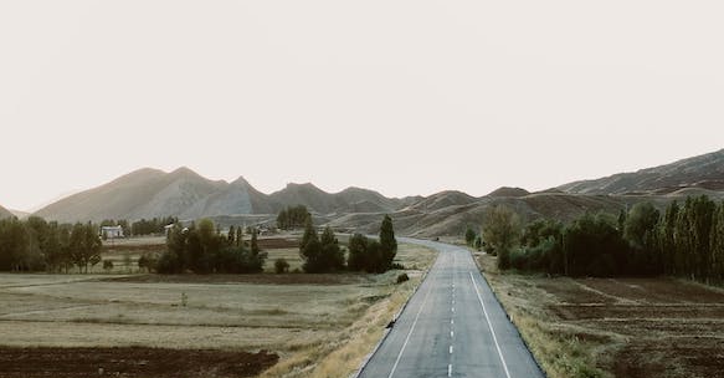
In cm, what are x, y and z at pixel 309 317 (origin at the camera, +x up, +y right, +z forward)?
(-1110, -412, 6284)

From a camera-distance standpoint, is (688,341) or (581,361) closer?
(581,361)

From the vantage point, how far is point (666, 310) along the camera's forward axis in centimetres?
6009

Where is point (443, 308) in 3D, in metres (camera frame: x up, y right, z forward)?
(-9.51, 6.70, 56.27)

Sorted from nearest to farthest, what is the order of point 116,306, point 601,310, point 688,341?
point 688,341 < point 601,310 < point 116,306

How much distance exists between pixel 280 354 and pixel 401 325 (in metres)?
8.27

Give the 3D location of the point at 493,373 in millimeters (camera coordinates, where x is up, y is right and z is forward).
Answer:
(-8446, 6122, 32245)

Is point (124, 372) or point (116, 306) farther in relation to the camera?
point (116, 306)

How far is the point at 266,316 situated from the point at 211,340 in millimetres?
12993

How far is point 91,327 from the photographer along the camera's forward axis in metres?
60.1

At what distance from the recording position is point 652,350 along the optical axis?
41.4 m

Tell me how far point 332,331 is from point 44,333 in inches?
833

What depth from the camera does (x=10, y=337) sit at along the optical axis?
179ft

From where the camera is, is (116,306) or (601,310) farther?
(116,306)

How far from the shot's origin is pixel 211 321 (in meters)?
62.0

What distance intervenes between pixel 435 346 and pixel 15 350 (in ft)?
90.3

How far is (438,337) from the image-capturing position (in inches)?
1676

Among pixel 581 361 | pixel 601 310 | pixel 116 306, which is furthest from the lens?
pixel 116 306

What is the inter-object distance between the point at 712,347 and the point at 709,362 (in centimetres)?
523

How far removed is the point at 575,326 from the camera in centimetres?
5080

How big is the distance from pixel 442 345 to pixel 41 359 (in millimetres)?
23928

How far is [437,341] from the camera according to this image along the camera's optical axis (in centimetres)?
4126

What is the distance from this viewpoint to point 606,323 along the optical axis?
52538 mm
